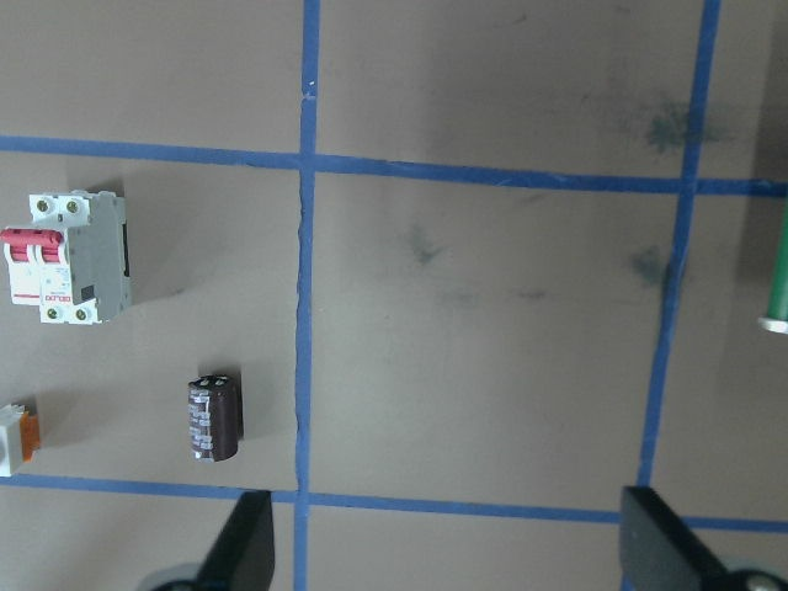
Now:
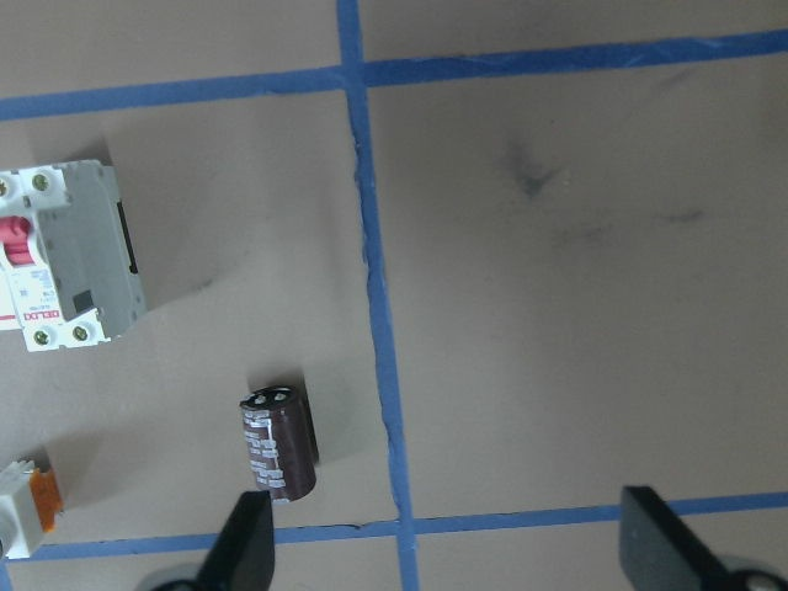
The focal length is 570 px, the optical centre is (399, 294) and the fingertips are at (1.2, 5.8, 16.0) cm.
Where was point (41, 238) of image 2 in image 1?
[67, 246]
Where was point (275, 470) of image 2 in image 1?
[206, 436]
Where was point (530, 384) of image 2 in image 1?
[407, 401]
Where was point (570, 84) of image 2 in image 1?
[458, 191]
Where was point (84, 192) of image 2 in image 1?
[101, 216]
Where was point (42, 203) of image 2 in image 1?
[71, 222]
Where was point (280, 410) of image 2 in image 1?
[217, 392]
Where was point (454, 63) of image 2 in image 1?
[378, 164]
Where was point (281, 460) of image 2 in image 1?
[212, 429]
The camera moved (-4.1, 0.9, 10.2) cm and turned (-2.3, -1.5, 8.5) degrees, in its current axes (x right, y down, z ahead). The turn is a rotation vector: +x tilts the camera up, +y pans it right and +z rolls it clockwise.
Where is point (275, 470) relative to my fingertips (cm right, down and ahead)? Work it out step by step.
Same point in image 1: (206, 436)
Lens distortion: small
With the camera's turn undone = (206, 436) rotated by (2.3, 1.5, -8.5) degrees = (245, 436)
Shift in y = 436 - 470 = -34 px
Pixels from centre = 436 - 294 = 142 px
Depth = (focal length * move down - pixels from centre * move ahead) / shift = (570 * 0.9 - 142 * 10.2) / (-34) = (513 - 1448.4) / (-34) = -935.4 / (-34) = 27.5 cm
Right of the camera = (x - centre x) * depth / focal length = (275 - 399) * 27.5 / 570 = -6.0 cm
Down from the camera = (y - centre y) * depth / focal length = (470 - 294) * 27.5 / 570 = 8.5 cm
From the fingertips = (right, down, depth) - fingertips = (-6.0, 8.5, 27.5) - (1.2, 5.8, 16.0) = (-7.2, 2.7, 11.5) cm
Between the fingers? no
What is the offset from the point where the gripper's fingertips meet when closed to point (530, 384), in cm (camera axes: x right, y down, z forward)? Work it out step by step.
Same point in image 1: (407, 401)
Lens distortion: small
With the camera's turn undone = (407, 401) rotated by (2.3, 1.5, -8.5) degrees = (436, 374)
Shift in x = 436 - 530 = -94 px
Pixels from centre = 436 - 399 = 37 px
Depth = (focal length * move right - pixels from centre * move ahead) / shift = (570 * (-4.1) - 37 * 10.2) / (-94) = (-2337 - 377.4) / (-94) = -2714.4 / (-94) = 28.9 cm
Right of the camera = (x - centre x) * depth / focal length = (530 - 399) * 28.9 / 570 = 6.6 cm
Down from the camera = (y - centre y) * depth / focal length = (384 - 294) * 28.9 / 570 = 4.6 cm
From the fingertips = (right, down, depth) - fingertips = (6.6, 4.6, 28.9) - (1.2, 5.8, 16.0) = (5.4, -1.2, 12.9) cm
Between the fingers? no
